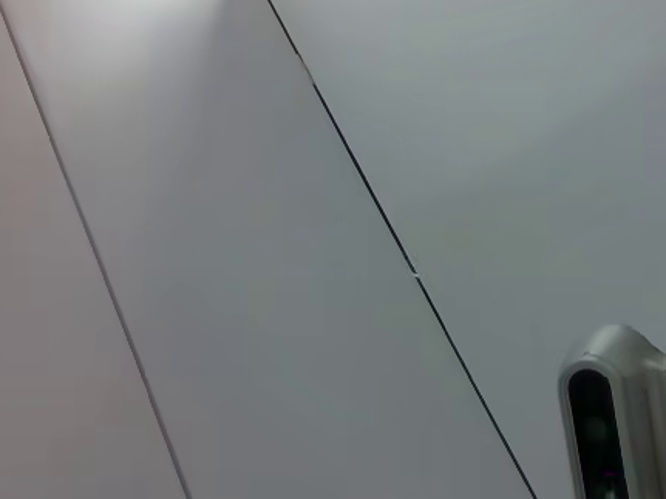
### i need the depth for the spot at pixel x=187, y=210
(Unit: cm) Answer in JSON.
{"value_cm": 73.8}

### Could you work out the distance between the wall panels located at x=317, y=269 and the spot at pixel x=221, y=183, in cm? Answer in JSON.
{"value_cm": 11.7}

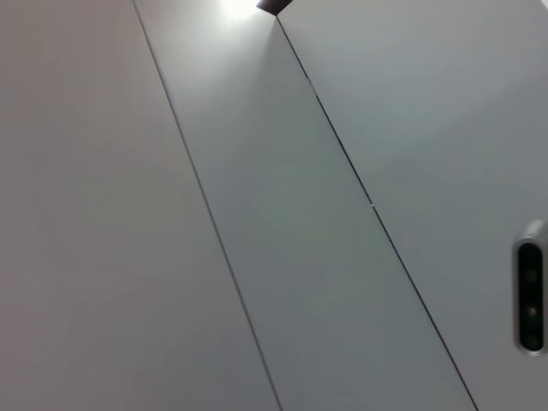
### i need the depth for the spot at pixel x=131, y=206
(Unit: cm) Answer in JSON.
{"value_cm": 54.7}

### Could you work out the distance between the spot at pixel x=235, y=297 and the spot at pixel x=131, y=206, in cm? Answer in JSON.
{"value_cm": 15.2}

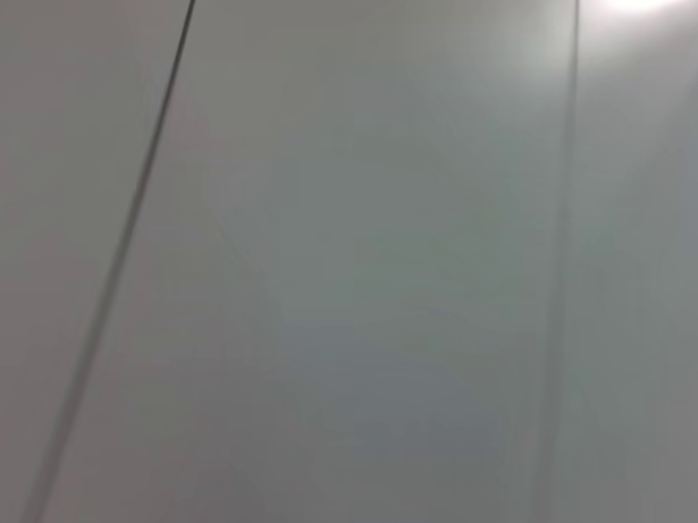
### i need the depth for the grey panelled wall located at x=354, y=262
(Unit: cm) Answer in JSON.
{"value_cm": 47.8}

### Could you work out the distance between the grey panelled wall located at x=354, y=262 and the spot at pixel x=639, y=109, in cm? Answer in JSON.
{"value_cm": 47.6}

